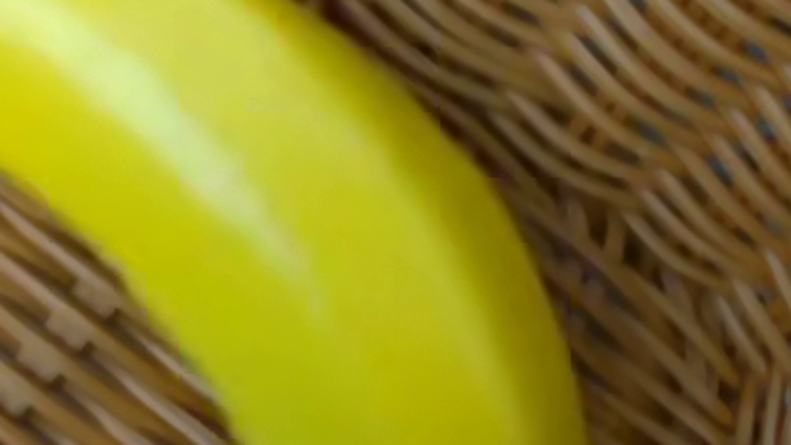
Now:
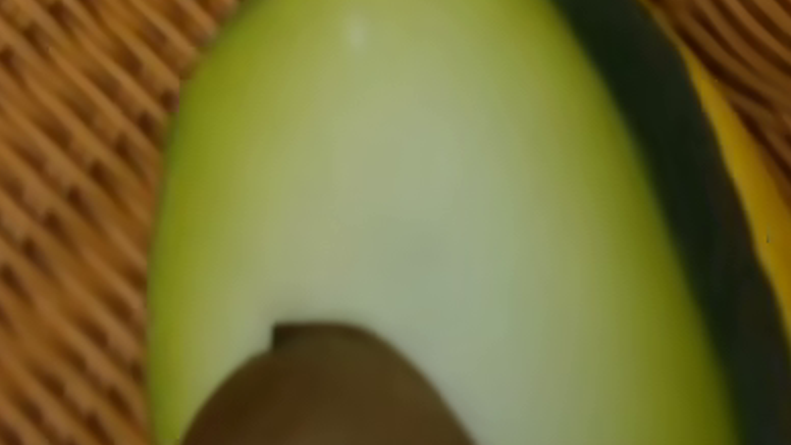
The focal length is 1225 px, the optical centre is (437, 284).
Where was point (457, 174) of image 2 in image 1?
out of view
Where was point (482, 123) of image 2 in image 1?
out of view
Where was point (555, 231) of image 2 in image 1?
out of view
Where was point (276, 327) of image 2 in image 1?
out of view
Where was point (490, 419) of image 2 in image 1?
out of view
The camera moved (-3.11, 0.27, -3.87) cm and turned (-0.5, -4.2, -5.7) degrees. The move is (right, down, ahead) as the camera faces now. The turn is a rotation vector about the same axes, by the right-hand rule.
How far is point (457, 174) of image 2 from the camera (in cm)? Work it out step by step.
Match in image 1: out of view, so can't triangulate
Depth by eye ≈ 7.9 cm
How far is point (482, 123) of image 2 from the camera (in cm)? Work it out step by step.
Match in image 1: out of view, so can't triangulate
Depth by eye ≈ 7.9 cm
